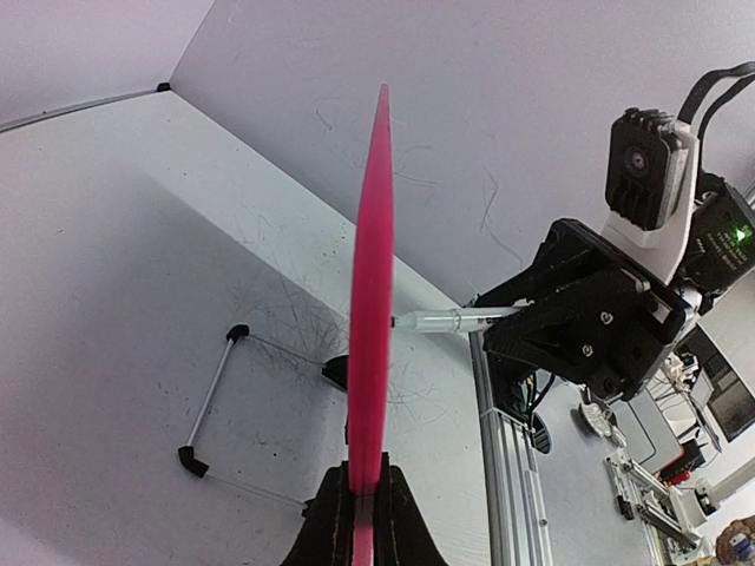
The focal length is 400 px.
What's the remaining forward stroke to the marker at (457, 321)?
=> 0.073 m more.
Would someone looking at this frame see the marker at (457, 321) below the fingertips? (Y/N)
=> N.
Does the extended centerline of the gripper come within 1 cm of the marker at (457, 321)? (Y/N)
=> N
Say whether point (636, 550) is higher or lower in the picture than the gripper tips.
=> Point (636, 550) is lower in the picture.
